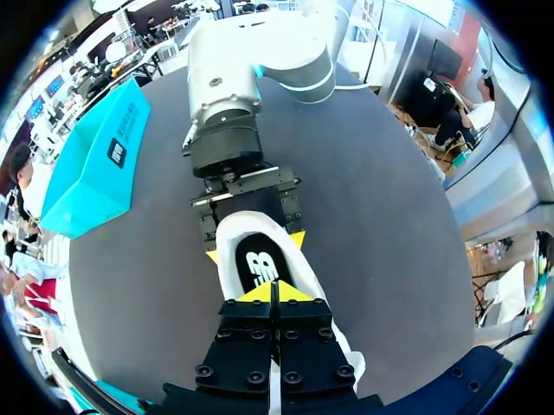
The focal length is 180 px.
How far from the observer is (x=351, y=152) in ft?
1.008

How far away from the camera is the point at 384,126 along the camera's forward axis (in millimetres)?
335

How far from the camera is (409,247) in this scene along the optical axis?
24.0 centimetres

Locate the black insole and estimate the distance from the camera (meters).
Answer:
(260, 264), 0.209 meters

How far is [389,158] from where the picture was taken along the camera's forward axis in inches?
11.90

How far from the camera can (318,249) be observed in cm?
24.9

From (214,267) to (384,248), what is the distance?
0.258 m

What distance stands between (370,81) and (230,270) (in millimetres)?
2030

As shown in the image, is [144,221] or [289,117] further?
[289,117]

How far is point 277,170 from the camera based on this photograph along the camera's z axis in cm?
20.3

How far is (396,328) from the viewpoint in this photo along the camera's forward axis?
19.5 cm

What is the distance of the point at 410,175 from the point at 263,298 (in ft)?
1.184

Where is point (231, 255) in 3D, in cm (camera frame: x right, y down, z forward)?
(-4.6, 4.6, 18.4)

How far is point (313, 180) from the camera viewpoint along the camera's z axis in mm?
289

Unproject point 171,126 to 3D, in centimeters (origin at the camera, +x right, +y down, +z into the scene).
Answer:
(-25.5, -20.9, 36.2)

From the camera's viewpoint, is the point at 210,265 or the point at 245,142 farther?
the point at 210,265

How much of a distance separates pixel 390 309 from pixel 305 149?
30.7 cm

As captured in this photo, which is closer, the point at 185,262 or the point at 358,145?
the point at 185,262
